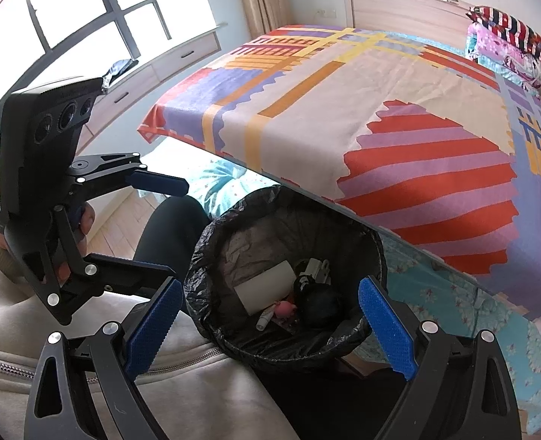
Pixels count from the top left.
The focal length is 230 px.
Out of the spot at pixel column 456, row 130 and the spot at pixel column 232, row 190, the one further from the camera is the spot at pixel column 232, row 190.
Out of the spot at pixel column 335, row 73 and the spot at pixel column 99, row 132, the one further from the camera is the spot at pixel column 99, row 132.
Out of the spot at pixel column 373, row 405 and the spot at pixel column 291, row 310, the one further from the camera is the spot at pixel column 291, row 310.
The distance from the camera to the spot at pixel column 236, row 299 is three hundred thirty-seven millimetres.
